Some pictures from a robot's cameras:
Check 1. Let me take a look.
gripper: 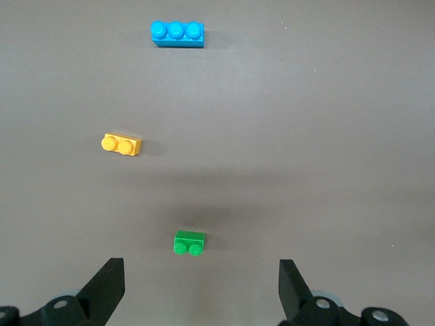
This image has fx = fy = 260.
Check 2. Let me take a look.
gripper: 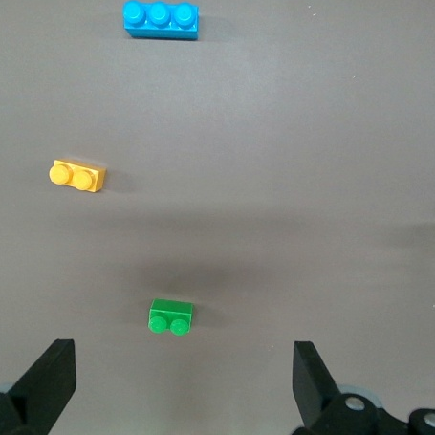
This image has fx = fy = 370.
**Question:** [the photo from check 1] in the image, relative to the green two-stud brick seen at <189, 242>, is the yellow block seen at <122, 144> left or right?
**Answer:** Left

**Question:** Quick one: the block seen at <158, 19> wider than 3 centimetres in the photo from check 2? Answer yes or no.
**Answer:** Yes

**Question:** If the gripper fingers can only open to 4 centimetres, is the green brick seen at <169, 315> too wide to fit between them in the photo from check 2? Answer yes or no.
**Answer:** Yes

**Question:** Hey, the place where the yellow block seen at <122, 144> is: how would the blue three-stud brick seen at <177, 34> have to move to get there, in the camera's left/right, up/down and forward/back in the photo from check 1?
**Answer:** 11.4 centimetres to the left, 19.5 centimetres down and 4.0 centimetres forward

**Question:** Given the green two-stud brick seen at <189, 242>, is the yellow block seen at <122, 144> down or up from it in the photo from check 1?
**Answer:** Up

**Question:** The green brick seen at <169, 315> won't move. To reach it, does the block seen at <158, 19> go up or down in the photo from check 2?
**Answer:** Down

